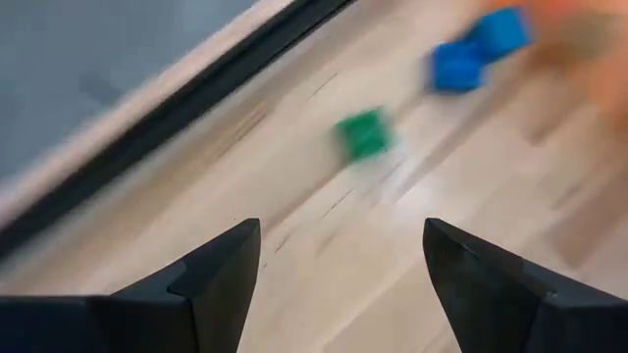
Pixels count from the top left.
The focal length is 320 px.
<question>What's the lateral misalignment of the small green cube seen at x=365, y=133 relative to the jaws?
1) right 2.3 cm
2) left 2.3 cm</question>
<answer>1</answer>
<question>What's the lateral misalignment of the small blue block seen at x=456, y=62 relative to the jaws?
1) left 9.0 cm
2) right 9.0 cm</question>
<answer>2</answer>
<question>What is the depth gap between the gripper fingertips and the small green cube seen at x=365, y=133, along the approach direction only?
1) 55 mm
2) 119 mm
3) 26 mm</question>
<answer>2</answer>
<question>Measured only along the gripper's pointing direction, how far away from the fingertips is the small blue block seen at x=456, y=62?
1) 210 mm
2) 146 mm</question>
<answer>2</answer>
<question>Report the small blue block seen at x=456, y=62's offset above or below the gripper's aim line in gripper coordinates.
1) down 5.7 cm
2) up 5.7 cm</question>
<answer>2</answer>
